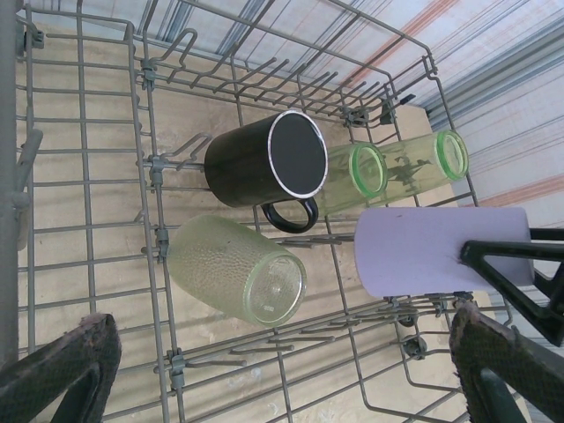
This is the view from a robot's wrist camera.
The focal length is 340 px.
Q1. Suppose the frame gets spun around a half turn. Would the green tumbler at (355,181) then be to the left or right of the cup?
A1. Left

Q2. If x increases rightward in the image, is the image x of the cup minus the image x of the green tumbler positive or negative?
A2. Negative

